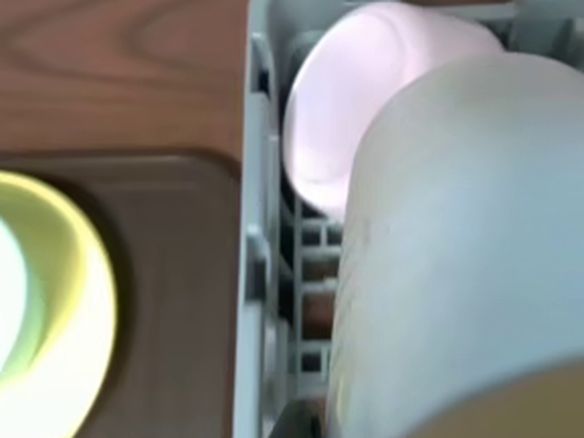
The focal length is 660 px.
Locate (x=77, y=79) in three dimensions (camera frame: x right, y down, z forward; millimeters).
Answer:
(-136, -89, 425)

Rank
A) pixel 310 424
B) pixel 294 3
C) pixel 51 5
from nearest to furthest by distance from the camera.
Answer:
pixel 310 424 < pixel 294 3 < pixel 51 5

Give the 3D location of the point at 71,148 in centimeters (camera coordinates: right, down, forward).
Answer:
(-13.4, -4.4, 40.8)

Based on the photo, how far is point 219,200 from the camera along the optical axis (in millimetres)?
384

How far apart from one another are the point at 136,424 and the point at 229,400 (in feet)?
0.165

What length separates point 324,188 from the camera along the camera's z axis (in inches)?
11.70

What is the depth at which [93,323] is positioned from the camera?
0.358 meters

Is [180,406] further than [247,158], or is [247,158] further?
[180,406]

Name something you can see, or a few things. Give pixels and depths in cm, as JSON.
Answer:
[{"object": "pinkish bowl", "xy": [356, 87], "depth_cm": 28.9}]

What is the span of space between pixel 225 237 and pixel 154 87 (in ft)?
0.369

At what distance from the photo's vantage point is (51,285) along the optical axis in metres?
0.373

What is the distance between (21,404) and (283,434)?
0.316 m

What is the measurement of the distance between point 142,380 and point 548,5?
285 millimetres

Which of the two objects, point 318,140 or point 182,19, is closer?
point 318,140

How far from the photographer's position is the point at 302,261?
13.74 inches

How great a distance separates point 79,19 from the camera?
0.441 m

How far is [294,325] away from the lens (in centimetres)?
33.7

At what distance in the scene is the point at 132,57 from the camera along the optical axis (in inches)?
16.77
